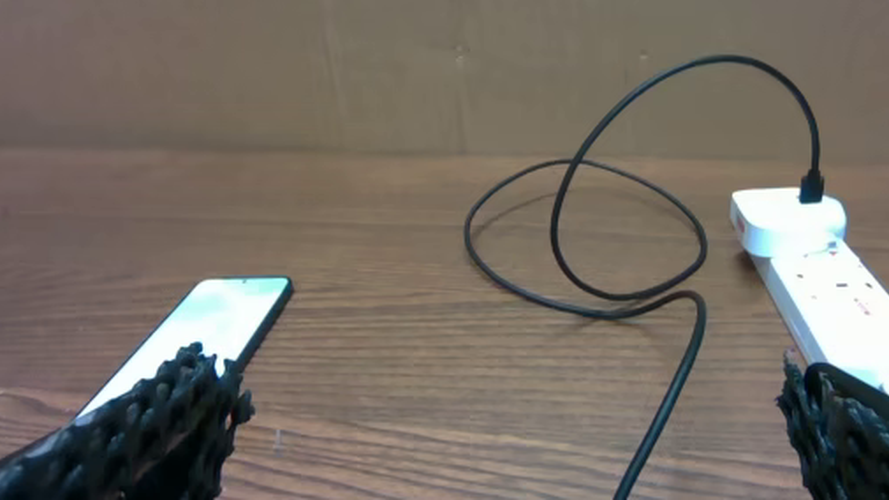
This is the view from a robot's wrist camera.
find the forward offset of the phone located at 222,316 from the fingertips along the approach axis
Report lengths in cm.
about 24.5 cm
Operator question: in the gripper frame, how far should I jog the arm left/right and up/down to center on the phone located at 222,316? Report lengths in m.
0.208 m left; 0.177 m down
